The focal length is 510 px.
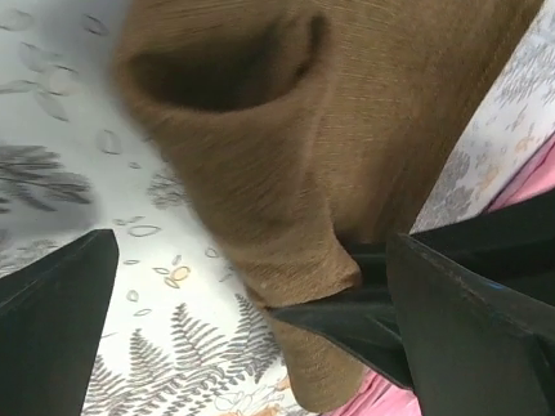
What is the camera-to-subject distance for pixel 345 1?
0.15 metres

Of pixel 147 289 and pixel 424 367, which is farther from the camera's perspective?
pixel 147 289

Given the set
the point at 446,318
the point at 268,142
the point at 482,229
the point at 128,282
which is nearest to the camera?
the point at 446,318

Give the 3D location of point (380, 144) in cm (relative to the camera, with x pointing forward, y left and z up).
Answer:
(20.6, -4.2, 2.6)

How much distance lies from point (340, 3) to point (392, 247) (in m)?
0.07

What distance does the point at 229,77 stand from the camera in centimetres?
14.0

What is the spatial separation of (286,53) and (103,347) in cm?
13.2

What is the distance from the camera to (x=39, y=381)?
0.10 meters

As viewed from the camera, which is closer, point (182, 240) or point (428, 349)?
point (428, 349)

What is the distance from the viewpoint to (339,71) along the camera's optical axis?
0.557ft

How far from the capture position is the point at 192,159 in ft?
0.44

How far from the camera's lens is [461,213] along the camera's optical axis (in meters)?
0.31

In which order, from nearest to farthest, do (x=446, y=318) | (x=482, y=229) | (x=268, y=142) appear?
1. (x=446, y=318)
2. (x=268, y=142)
3. (x=482, y=229)

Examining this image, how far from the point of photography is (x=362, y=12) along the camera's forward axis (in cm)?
15.8

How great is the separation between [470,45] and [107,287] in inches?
6.45

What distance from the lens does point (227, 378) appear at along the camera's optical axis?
0.27 metres

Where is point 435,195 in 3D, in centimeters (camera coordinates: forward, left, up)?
(27.8, -8.6, 0.7)

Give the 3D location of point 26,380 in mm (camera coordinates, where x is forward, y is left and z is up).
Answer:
(94, 47, -32)

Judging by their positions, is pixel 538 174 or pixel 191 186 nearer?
pixel 191 186

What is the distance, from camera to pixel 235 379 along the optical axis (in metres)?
0.28

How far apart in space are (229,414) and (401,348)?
0.432 feet

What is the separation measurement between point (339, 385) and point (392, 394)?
0.715 feet

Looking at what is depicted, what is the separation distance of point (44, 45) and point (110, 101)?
23 mm
